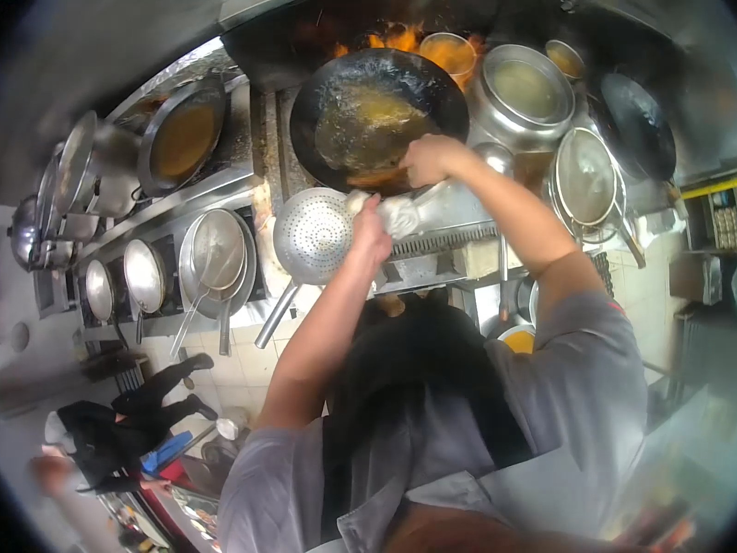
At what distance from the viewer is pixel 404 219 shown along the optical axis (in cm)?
51.9

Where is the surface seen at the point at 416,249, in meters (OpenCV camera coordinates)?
(0.137, -0.077, 0.799)

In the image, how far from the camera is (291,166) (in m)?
0.804

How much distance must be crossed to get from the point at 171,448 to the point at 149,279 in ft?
3.338

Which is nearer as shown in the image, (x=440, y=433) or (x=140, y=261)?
(x=440, y=433)

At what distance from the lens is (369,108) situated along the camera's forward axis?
671 millimetres

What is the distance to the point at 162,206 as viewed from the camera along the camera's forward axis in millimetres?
770

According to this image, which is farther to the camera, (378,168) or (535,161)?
(535,161)

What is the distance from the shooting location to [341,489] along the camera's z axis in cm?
19.2

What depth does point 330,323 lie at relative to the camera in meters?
0.427

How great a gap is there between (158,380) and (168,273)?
1.298 meters

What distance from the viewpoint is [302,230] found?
76.5 centimetres

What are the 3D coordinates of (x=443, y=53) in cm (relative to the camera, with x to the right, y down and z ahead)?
(20.0, -60.6, 57.3)

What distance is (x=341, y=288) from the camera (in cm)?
44.7

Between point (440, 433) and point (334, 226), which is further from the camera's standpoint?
point (334, 226)

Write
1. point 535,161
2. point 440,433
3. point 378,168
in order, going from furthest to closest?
point 535,161 > point 378,168 > point 440,433

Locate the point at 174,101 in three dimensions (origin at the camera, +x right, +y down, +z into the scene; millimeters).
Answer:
(-650, -562, 629)

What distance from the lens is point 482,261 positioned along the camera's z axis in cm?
70.5

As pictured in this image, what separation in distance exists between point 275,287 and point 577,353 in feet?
2.415

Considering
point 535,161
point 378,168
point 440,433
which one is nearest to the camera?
point 440,433

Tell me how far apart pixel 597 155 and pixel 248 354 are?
1827mm

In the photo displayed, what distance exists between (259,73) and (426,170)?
0.721 m

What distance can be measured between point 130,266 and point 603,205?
60.56 inches
